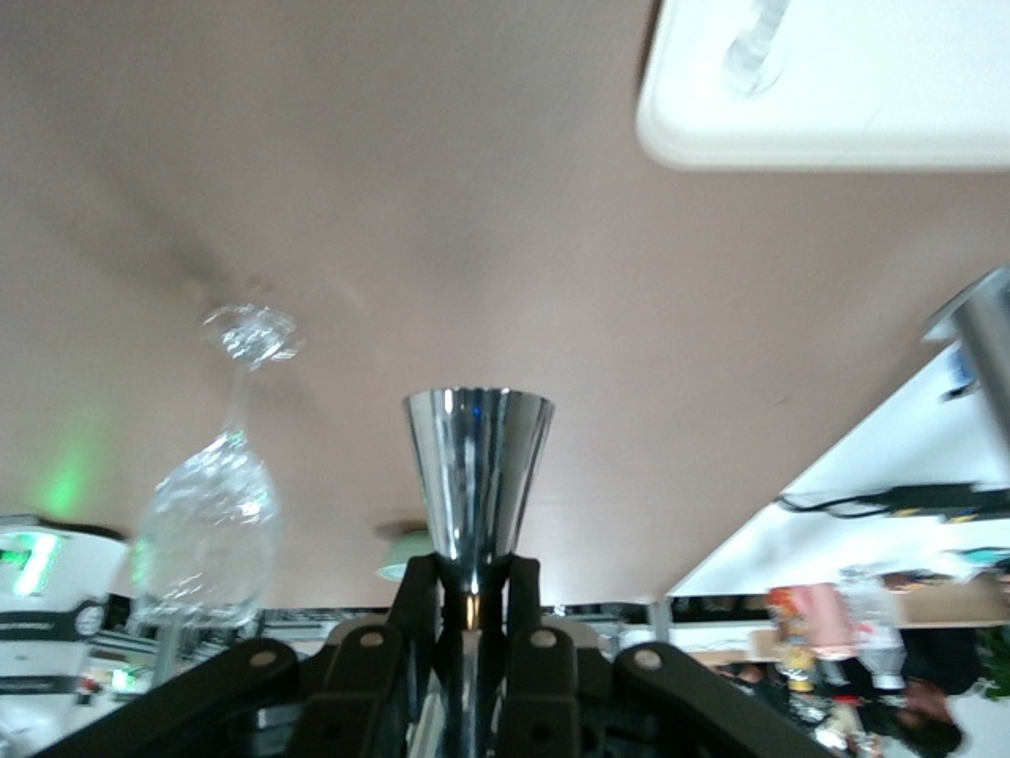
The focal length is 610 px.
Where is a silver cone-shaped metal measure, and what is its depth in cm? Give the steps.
Location: (478, 438)
Edge pixels: (475, 389), (508, 553)
Span in the image = √((508 − 475)² + (553 − 389)²) = 167 px
Actual span ≈ 4.1 cm
Depth = focal length × actual span ÷ span in the image = 610 × 4.1 ÷ 167 = 15.0 cm
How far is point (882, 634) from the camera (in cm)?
121.3
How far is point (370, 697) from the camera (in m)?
0.095
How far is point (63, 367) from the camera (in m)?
0.475
